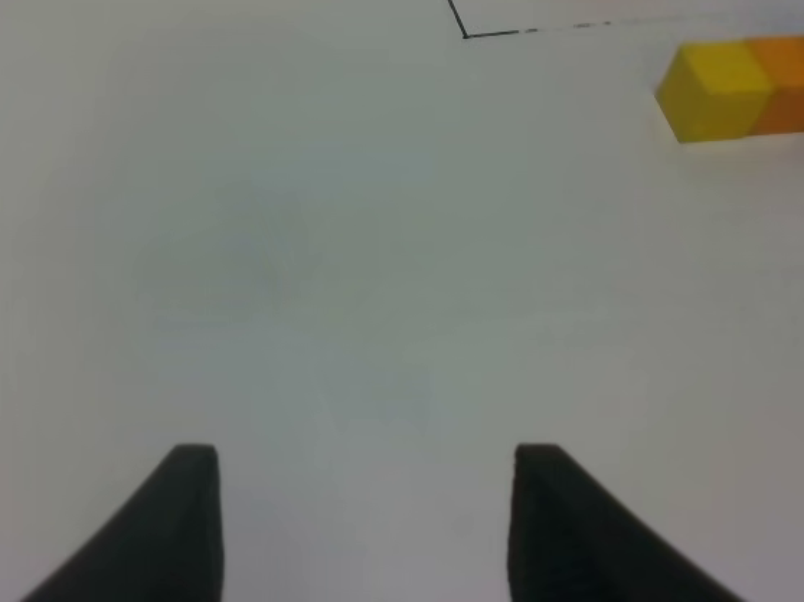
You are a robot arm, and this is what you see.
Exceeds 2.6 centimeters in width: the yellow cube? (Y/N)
Y
